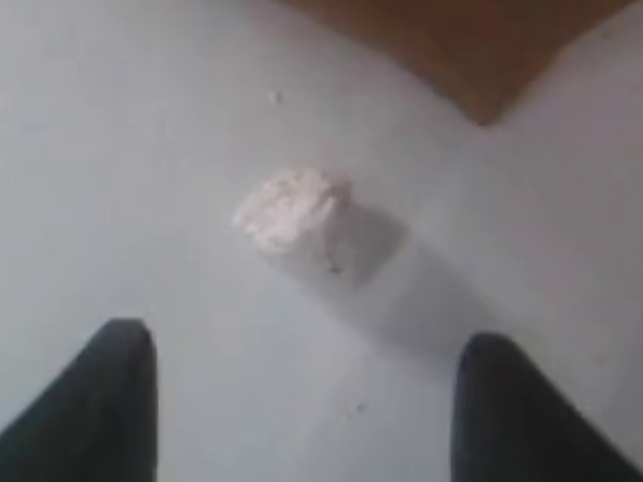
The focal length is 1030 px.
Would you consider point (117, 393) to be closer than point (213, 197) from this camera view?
Yes

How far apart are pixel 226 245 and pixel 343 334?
2.4cm

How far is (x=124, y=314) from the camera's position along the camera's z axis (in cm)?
16.8

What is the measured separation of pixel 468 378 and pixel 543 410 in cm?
1.3

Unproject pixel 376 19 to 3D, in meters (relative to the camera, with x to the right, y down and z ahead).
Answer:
(0.009, -0.037, 0.169)

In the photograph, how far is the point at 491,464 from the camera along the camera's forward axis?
0.340 feet

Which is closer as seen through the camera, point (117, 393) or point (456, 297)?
point (117, 393)

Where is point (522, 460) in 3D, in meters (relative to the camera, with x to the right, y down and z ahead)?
(0.018, 0.019, 0.094)

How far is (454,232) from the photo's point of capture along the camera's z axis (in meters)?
0.17

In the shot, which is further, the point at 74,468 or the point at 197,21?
the point at 197,21

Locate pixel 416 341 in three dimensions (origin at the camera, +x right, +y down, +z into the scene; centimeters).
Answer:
(1.5, 1.6, 16.9)

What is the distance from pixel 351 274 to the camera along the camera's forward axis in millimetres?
170

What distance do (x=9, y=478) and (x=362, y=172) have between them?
0.10 m

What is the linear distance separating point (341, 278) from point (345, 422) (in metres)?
0.02

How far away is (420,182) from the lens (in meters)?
0.17

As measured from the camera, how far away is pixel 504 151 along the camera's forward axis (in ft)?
0.57

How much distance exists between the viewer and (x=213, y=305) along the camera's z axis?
169 millimetres

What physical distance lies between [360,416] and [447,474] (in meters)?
0.02

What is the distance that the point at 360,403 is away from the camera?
0.17 meters

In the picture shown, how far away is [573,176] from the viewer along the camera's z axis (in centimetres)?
17.4

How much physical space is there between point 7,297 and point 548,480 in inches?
4.15
